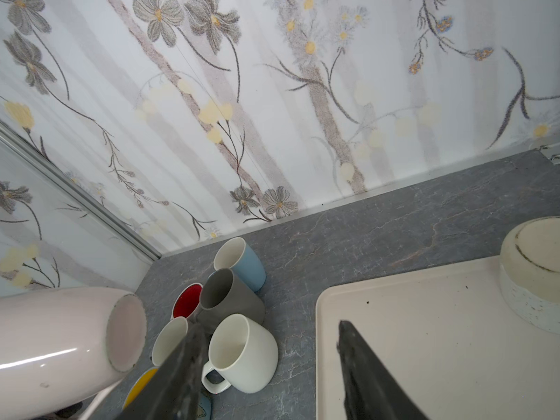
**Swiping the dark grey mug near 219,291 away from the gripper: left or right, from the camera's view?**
left

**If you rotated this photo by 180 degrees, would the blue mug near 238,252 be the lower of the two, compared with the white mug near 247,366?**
yes

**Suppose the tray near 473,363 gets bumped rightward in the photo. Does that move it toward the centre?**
no

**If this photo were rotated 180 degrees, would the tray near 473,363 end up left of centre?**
yes

